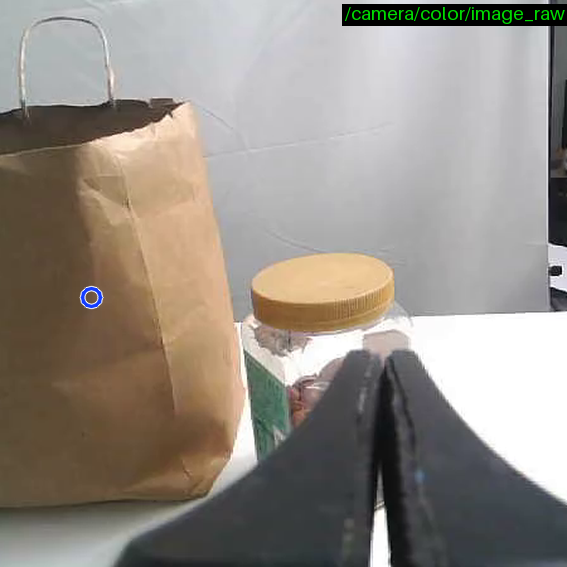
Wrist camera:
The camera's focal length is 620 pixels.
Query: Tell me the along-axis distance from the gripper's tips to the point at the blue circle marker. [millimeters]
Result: 244
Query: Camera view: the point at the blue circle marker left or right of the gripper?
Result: left
